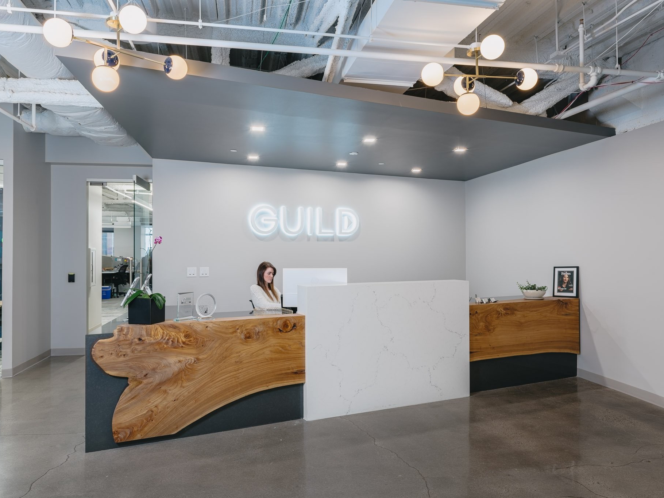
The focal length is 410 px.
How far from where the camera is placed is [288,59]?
13.5ft

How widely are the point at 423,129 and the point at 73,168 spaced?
502 cm

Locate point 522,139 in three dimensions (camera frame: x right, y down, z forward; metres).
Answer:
(2.15, -1.23, 4.57)

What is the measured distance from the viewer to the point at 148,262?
5.26 m

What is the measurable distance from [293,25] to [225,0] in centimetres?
56

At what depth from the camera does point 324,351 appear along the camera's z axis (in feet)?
11.8

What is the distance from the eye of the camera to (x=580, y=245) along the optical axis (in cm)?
483

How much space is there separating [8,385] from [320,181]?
4531 millimetres

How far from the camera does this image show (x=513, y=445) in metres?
3.08

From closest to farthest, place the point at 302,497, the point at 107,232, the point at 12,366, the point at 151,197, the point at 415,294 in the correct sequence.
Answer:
the point at 302,497 → the point at 415,294 → the point at 12,366 → the point at 151,197 → the point at 107,232

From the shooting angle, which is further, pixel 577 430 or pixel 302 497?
pixel 577 430

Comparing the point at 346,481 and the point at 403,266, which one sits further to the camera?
the point at 403,266

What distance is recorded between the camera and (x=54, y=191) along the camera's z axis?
5.91 meters

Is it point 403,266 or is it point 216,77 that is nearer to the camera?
point 216,77

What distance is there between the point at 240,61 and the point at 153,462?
366 cm

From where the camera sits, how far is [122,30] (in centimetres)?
256

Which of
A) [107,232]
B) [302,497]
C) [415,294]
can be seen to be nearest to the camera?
[302,497]

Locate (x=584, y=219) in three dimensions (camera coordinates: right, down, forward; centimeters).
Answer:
(297, -34, 479)

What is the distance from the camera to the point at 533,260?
5.47 metres

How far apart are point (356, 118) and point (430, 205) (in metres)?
3.18

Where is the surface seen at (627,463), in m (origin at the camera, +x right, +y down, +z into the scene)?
(2.04, 1.48, 2.80)

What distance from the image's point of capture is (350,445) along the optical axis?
3.08 metres

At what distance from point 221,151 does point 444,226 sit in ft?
12.2
